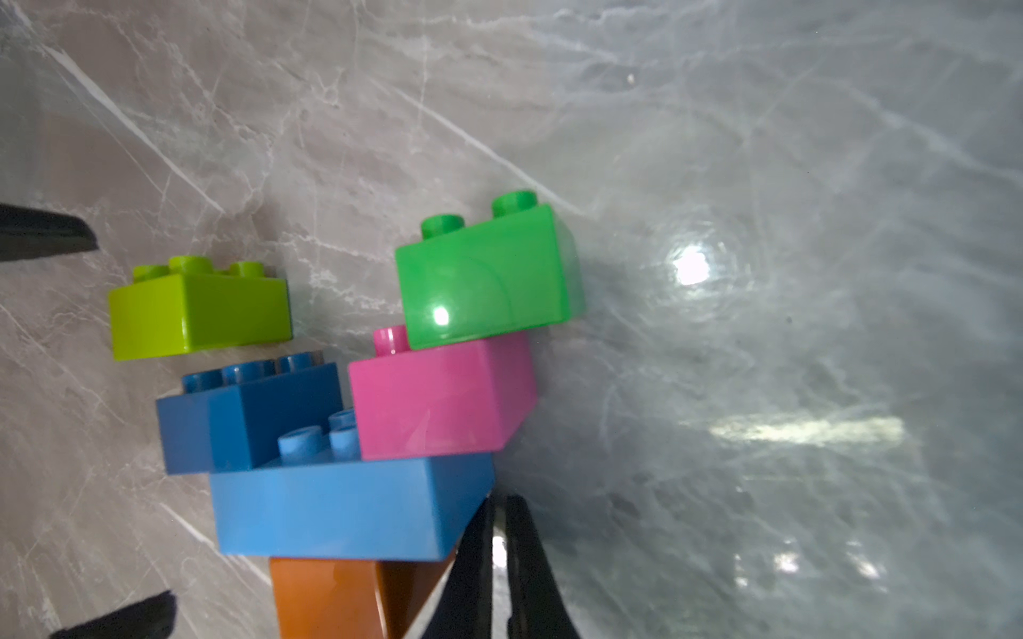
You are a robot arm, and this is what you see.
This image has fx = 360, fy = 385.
(1) How wide must the gripper open to fit around the lime green brick at <189, 307> in centimeters?
Solution: 2.5 centimeters
